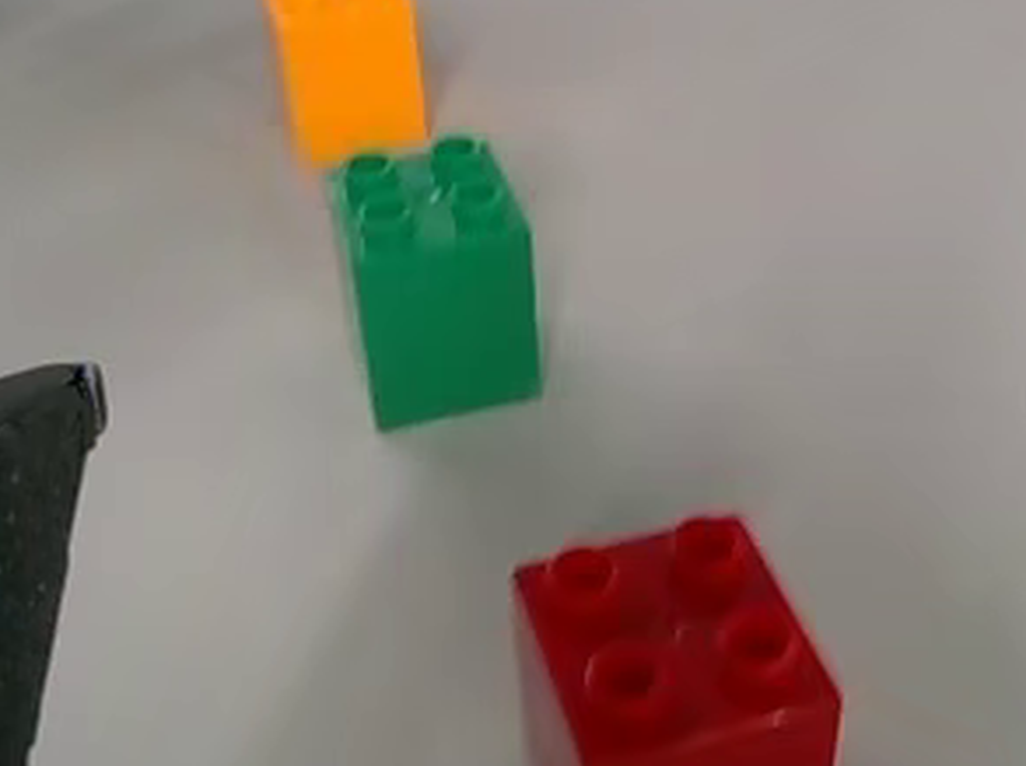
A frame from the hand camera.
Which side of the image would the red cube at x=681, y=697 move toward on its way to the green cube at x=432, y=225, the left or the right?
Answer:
left
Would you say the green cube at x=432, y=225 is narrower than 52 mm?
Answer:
yes
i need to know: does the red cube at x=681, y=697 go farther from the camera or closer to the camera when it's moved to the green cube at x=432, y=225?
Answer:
farther
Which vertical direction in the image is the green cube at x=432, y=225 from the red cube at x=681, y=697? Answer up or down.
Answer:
up
